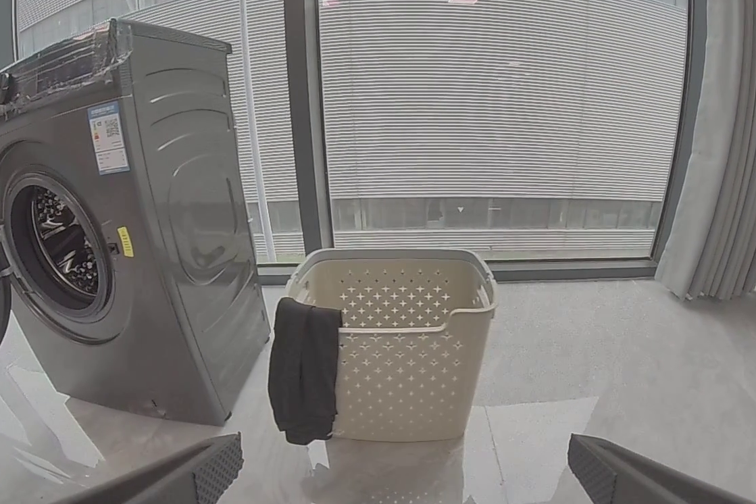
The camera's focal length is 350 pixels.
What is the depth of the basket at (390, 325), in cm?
76.1
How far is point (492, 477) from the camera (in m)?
0.62
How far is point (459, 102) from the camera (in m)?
1.16
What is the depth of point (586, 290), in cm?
127.3
